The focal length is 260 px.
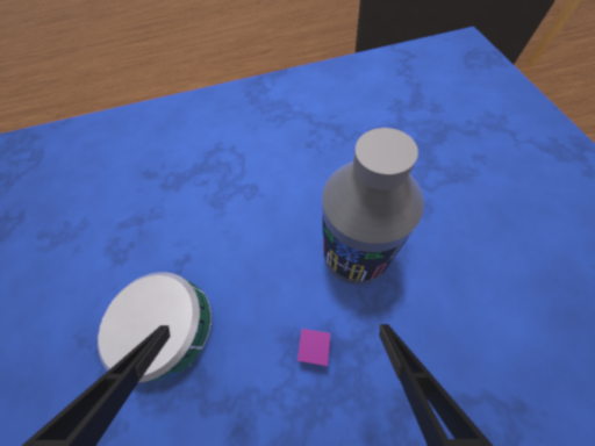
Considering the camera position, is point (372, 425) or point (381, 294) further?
point (381, 294)

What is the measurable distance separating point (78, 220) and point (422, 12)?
1377 millimetres

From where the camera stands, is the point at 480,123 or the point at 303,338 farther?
the point at 480,123

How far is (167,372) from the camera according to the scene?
0.650ft

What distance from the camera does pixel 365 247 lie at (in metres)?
0.161

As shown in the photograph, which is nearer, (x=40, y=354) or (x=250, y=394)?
(x=250, y=394)

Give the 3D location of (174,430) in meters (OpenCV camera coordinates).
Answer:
(-0.097, 0.163, 0.204)

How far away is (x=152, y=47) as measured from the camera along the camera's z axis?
2166mm

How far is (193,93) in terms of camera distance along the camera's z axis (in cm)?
39.6

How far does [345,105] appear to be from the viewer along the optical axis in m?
0.353

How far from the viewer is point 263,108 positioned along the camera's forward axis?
1.200ft

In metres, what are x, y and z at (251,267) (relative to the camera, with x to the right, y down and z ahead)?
(-0.046, 0.045, 0.260)

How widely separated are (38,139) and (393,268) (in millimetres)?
517

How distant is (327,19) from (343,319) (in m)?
2.573

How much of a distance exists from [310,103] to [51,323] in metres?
0.385

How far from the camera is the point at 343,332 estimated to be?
0.225 m

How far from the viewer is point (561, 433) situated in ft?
0.597
